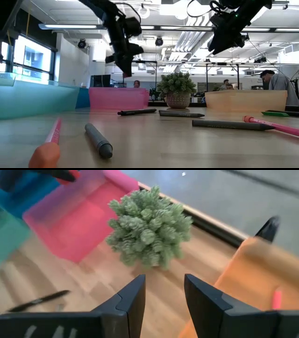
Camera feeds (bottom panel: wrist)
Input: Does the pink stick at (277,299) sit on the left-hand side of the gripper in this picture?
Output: No
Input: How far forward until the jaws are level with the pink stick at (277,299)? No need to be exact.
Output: 0.13 m
